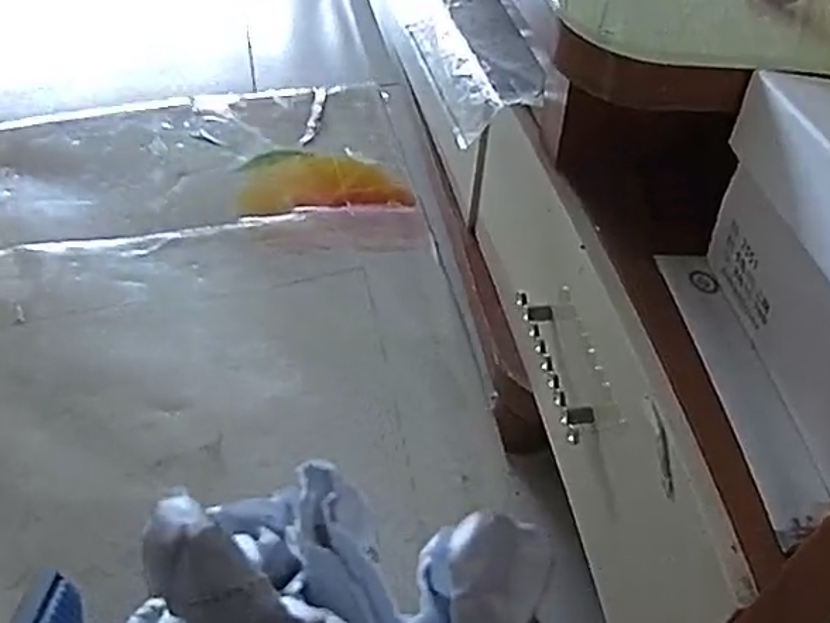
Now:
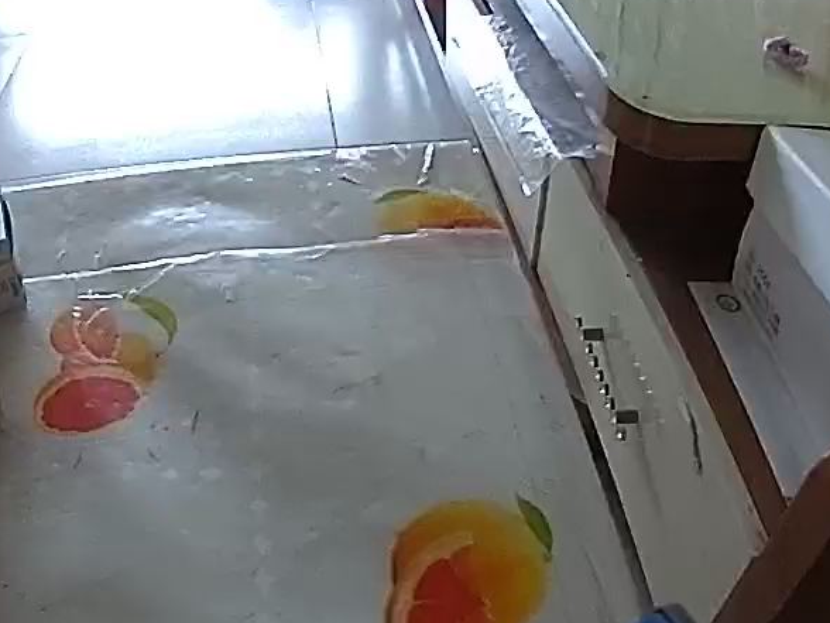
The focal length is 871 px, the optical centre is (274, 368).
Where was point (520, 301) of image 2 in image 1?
[436, 314]
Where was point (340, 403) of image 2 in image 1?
[156, 487]
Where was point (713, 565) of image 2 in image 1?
[683, 607]
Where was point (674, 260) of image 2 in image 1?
[636, 228]
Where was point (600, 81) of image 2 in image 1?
[552, 14]
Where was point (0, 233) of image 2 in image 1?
out of view
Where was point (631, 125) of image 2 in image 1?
[588, 66]
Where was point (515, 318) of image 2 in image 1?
[429, 346]
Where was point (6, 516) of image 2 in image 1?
out of view
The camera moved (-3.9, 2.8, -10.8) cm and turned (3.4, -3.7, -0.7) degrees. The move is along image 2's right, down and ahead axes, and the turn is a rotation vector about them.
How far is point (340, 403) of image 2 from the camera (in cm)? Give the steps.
Same point in image 1: (156, 487)
Lens distortion: small
Without the rotation = (156, 487) rotated by (-3.4, 3.7, 0.7) degrees = (210, 538)
Parallax in y = 538 - 403 = 135 px
Pixels from centre = 538 - 368 = 170 px
Depth = (focal length * move down - pixels from centre * move ahead) / parallax = (871 * 2.8 - 170 * (-10.8)) / 135 = (2438.8 - (-1836)) / 135 = 4274.8 / 135 = 31.7 cm
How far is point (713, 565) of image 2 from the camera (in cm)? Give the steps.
Same point in image 1: (683, 607)
Lens distortion: too large to triangulate
Estimated depth: about 50.0 cm
